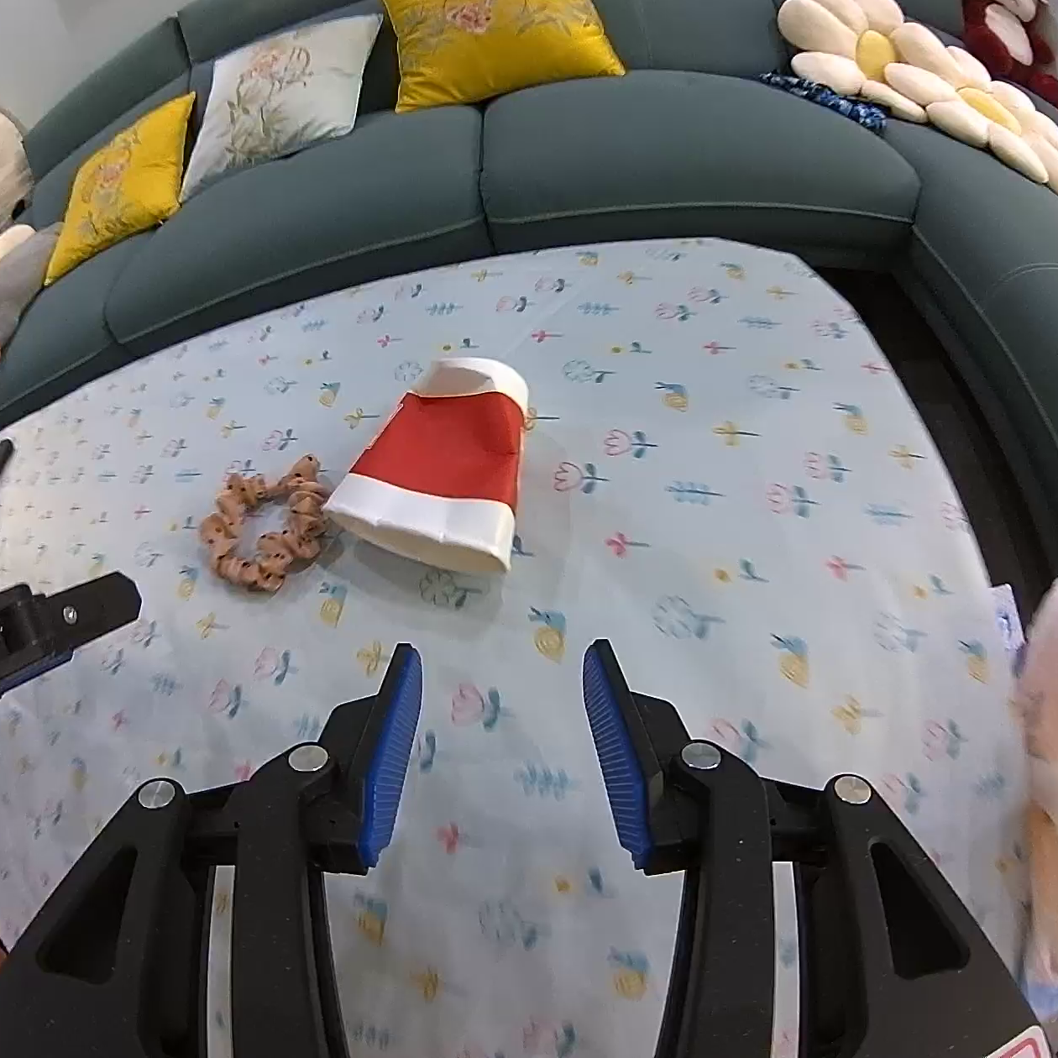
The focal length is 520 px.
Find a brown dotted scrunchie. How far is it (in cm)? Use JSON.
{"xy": [268, 526], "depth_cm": 25.4}
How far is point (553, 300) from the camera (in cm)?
29.8
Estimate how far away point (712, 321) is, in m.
0.27
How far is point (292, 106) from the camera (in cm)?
66.0
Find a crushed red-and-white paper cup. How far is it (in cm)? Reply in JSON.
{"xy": [448, 479], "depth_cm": 20.6}
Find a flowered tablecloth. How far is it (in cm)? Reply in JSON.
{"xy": [751, 555], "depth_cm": 19.8}
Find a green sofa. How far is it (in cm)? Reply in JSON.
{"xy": [667, 160], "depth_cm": 54.0}
